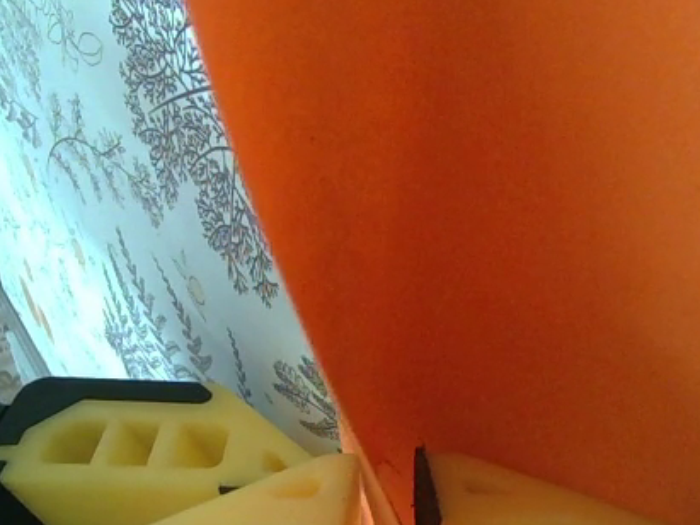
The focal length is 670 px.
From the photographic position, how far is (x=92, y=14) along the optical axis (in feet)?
0.52

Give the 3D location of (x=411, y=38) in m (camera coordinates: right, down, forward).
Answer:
(0.007, -0.025, 0.072)

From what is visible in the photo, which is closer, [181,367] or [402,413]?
[402,413]

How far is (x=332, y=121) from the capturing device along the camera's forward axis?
8.7 cm

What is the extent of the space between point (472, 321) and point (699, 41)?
0.04 meters

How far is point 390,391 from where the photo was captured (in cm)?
9.5

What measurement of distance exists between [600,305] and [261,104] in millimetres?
57

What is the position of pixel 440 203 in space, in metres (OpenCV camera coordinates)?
(0.011, -0.007, 0.077)

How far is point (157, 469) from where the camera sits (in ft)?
0.40

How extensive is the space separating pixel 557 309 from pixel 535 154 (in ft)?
0.05

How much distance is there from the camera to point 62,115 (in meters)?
0.22

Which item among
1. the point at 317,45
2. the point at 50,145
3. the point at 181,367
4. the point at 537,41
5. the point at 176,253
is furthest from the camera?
the point at 50,145

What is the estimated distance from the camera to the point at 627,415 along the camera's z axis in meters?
0.07

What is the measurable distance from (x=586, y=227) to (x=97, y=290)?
0.761ft

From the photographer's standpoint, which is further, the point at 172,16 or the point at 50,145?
the point at 50,145

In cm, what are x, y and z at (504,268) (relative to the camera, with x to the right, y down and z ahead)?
(1.7, 0.1, 7.2)

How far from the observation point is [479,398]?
82 millimetres

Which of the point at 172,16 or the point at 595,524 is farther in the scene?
the point at 172,16

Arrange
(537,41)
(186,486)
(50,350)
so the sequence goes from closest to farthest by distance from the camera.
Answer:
(537,41) → (186,486) → (50,350)

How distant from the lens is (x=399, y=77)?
0.08 meters

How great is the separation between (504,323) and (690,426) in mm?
22

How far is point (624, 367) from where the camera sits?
0.06 metres

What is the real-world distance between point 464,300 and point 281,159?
35mm
